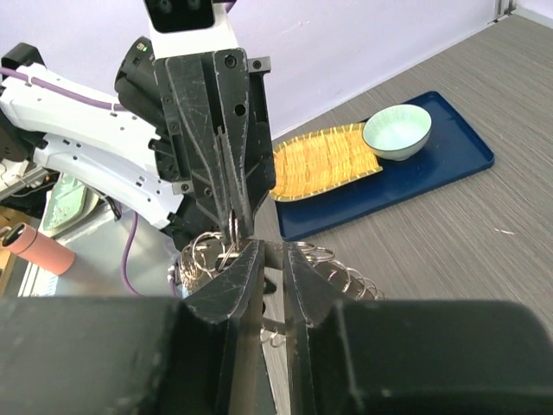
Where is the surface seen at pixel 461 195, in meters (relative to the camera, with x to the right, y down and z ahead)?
(0.276, -0.017, 0.503)

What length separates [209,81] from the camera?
0.21 m

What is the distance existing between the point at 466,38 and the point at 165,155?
697mm

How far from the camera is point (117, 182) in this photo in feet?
1.55

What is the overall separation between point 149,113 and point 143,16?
402mm

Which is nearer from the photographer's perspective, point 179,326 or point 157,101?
point 179,326

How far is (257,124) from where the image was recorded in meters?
0.24

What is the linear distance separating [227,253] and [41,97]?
32.0 cm

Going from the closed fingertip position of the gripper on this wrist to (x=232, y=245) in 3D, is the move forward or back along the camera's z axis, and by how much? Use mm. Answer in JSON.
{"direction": "forward", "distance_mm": 30}

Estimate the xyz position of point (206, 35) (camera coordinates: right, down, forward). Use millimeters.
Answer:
(-48, -117, 228)

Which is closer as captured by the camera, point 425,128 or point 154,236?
point 425,128

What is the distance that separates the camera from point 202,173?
0.769ft

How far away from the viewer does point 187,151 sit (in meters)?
0.24

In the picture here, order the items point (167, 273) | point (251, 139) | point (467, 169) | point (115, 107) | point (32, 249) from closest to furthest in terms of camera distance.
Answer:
1. point (251, 139)
2. point (115, 107)
3. point (467, 169)
4. point (167, 273)
5. point (32, 249)

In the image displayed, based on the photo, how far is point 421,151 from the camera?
0.58m

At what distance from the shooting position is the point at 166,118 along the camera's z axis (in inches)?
9.12

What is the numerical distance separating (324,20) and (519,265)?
558 millimetres

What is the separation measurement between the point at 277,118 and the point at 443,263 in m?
0.50

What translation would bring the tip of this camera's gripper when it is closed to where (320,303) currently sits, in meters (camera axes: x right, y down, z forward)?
(0.013, 0.005, -0.070)

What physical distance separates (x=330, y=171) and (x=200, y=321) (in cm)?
59.3

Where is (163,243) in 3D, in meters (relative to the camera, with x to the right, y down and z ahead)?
(-0.240, 0.076, 0.712)

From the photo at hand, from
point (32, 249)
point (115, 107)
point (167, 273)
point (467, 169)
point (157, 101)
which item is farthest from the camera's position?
point (32, 249)

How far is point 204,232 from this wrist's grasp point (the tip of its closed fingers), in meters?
0.40

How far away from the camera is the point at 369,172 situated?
563 millimetres

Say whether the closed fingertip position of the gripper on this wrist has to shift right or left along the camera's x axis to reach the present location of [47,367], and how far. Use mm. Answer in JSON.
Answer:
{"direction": "left", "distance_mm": 18}

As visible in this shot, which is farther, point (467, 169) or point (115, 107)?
point (467, 169)

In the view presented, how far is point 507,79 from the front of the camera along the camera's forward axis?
59.7 cm
